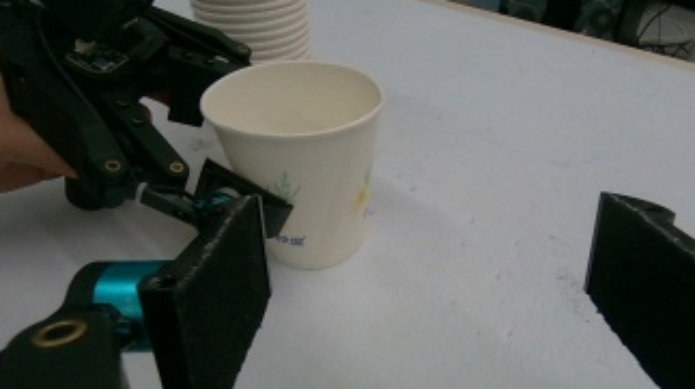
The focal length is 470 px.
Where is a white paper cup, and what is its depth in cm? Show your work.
Pixel: (291, 110)
Endpoints: (273, 63), (360, 245)
Span in pixels = √((360 − 273)² + (245 − 63)²) = 202 px
True span ≈ 9.6 cm
Distance = focal length × true span ÷ span in pixels = 470 × 9.6 ÷ 202 = 22.3 cm
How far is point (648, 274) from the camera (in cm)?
9.1
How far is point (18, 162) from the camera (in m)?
0.20
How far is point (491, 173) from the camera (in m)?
0.29
